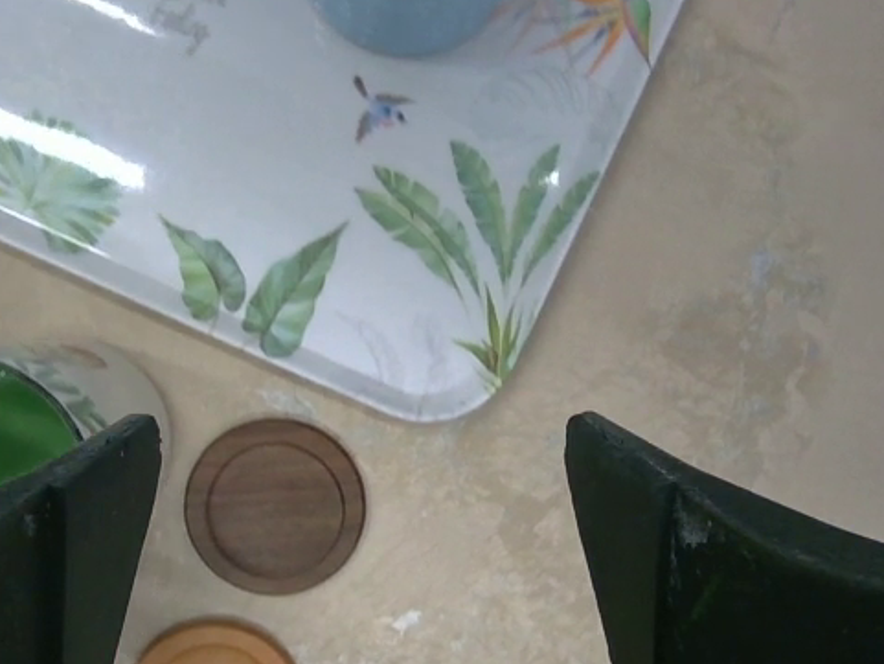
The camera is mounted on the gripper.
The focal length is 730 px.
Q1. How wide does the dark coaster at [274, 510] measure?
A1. ~89 millimetres.

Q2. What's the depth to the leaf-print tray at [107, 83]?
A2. ~341 millimetres.

